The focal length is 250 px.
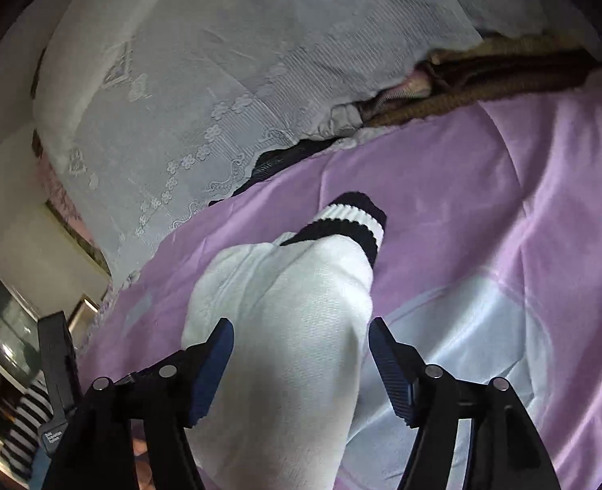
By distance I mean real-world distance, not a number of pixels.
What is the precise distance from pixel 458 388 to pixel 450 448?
0.086 ft

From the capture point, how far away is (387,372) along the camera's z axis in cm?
8.6

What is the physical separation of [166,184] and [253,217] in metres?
0.428

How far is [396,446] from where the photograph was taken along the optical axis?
0.299ft

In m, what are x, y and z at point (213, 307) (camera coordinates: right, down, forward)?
(-0.079, 0.055, 0.209)

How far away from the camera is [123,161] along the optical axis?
0.622 meters

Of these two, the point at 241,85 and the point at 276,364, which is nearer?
the point at 276,364

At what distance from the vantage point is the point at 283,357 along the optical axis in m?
0.126

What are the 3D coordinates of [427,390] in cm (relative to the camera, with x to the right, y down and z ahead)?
(4.2, 4.7, 6.4)

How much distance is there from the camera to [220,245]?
43.3 cm

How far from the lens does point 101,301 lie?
1292 mm

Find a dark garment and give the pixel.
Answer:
(285, 161)

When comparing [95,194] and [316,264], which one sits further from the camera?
[95,194]

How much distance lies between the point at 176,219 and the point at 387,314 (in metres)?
0.765

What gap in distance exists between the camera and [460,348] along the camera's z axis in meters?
0.110

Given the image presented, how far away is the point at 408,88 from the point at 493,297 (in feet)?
1.389

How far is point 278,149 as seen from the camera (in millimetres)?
568

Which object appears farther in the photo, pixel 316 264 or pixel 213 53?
pixel 213 53
